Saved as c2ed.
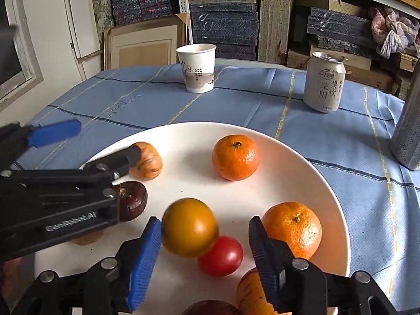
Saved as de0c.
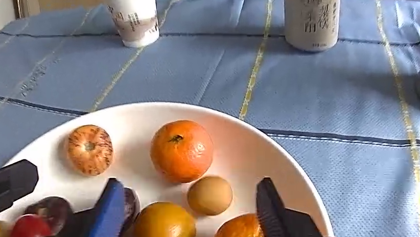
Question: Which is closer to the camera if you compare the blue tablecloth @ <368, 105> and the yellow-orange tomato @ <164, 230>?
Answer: the yellow-orange tomato

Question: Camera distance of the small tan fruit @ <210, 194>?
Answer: 19.3cm

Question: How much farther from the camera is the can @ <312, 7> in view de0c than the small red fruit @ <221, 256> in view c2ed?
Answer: 16.7cm

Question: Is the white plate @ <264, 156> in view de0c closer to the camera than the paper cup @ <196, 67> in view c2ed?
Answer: yes

